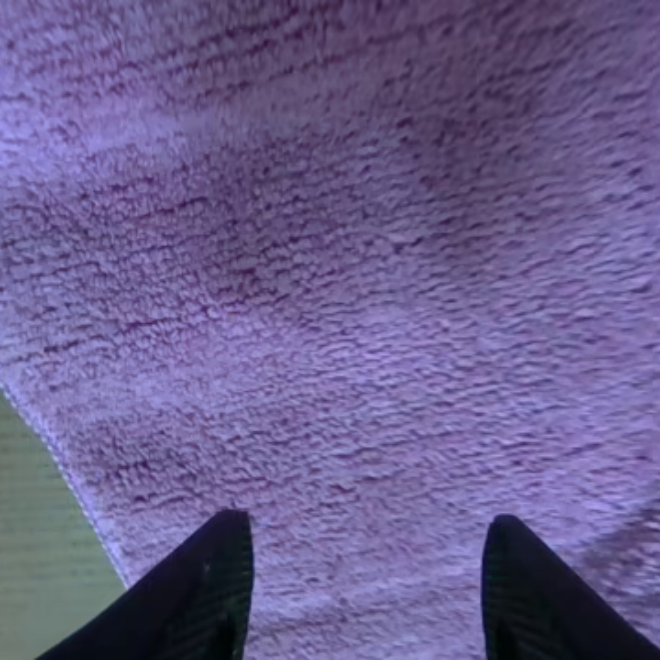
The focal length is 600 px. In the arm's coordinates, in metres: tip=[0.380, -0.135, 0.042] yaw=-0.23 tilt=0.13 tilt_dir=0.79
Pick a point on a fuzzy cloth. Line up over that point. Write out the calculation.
Fuzzy cloth: at (409, 268)
Spot straight below the gripper: (345, 398)
Offset right in the picture ≈ 0.014 m
Offset up in the picture ≈ 0.032 m
Picture right, in the arm's axes = (cos(yaw), sin(yaw)) = (cos(-0.23), sin(-0.23)) = (0.974, -0.228)
Picture up, in the arm's axes = (-sin(yaw), cos(yaw)) = (0.228, 0.974)
Move = offset right * picture right + offset up * picture up = 0.014 * (0.974, -0.228) + 0.032 * (0.228, 0.974) = (0.021, 0.028) m
New position = tip + move = (0.380, -0.135) + (0.021, 0.028) = (0.401, -0.107) m
Length of the move = sqrt(0.021^2 + 0.028^2) = 0.035 m
Lined up before moving (within 0.02 m)? 0.035 >= 0.02, so no
